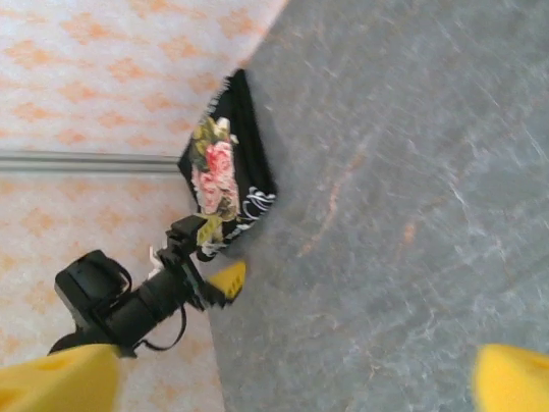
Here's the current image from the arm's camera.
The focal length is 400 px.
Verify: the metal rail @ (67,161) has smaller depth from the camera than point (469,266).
Nope.
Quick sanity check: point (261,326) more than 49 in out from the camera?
Nope.
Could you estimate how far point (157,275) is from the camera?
About 53.3 cm.
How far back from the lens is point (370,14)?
About 39.5 cm.
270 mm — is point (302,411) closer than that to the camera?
Nope.
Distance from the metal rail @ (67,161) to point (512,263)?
About 79.5 cm.
